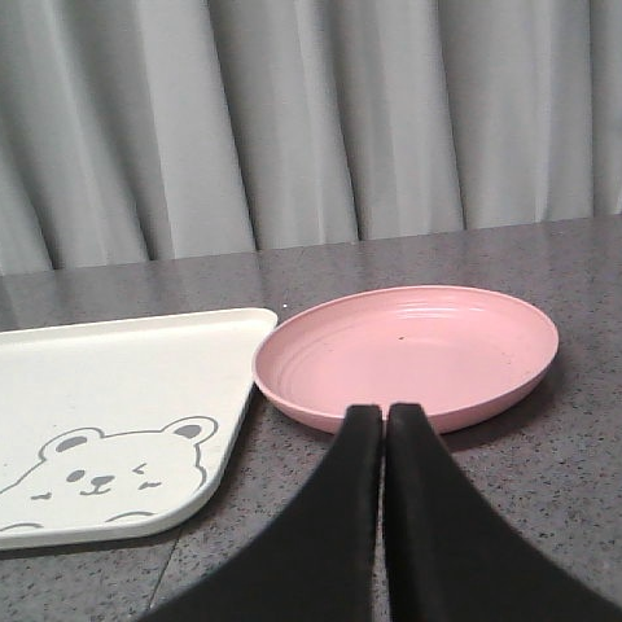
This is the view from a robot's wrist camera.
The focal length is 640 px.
To avoid the pink plate @ 406,351, the gripper should sidestep left.
Horizontal direction the tray @ 103,403 must be moved in the image to align with the gripper: right.
